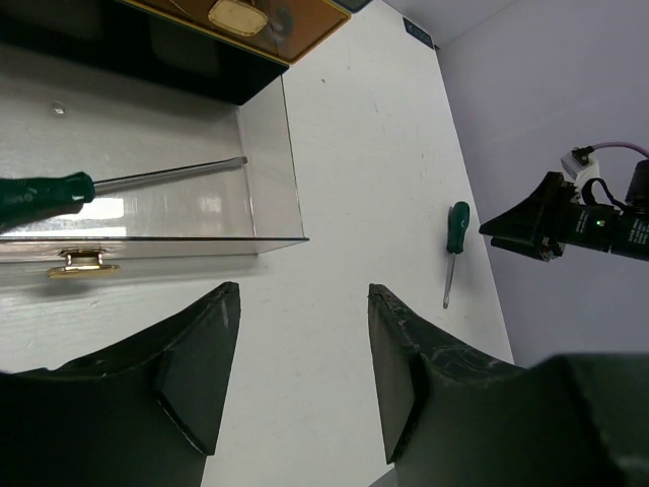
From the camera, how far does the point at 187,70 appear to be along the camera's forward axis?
334 millimetres

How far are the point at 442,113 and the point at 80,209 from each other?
0.680m

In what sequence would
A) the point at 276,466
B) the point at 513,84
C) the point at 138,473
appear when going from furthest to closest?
the point at 513,84
the point at 276,466
the point at 138,473

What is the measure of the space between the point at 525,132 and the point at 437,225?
11.94 inches

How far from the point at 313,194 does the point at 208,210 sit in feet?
0.463

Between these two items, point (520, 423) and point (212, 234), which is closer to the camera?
point (520, 423)

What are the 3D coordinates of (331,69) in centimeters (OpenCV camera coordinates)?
(1.9, -24.1, 53.7)

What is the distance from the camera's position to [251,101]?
1.373 feet

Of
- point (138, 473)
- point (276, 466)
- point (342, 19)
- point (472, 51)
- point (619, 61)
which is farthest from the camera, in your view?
point (472, 51)

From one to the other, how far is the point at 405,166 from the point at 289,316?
338 mm

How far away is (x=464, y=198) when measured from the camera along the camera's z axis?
0.744m

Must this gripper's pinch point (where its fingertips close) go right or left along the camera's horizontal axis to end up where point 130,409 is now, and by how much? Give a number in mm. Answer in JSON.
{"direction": "left", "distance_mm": 25}

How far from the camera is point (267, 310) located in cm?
37.5

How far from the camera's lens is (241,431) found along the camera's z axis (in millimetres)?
329

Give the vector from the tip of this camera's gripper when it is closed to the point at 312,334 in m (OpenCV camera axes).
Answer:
(0.001, 0.072, 0.258)

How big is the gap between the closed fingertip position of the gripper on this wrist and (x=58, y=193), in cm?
20.6

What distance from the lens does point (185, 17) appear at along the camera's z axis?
10.69 inches

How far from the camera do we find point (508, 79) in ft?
2.567

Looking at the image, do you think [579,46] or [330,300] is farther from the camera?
[579,46]

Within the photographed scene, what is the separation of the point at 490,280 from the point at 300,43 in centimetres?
58.9

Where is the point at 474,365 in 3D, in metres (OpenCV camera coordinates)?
(0.029, 0.022, 0.072)

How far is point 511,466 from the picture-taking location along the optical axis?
0.044 metres

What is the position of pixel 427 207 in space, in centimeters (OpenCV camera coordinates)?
(17.7, -6.4, 63.8)

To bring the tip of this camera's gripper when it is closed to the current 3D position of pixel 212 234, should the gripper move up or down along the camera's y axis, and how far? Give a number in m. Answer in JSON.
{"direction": "up", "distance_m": 0.028}

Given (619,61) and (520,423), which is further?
(619,61)

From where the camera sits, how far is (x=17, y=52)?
0.275m

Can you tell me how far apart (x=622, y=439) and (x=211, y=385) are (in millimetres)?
98
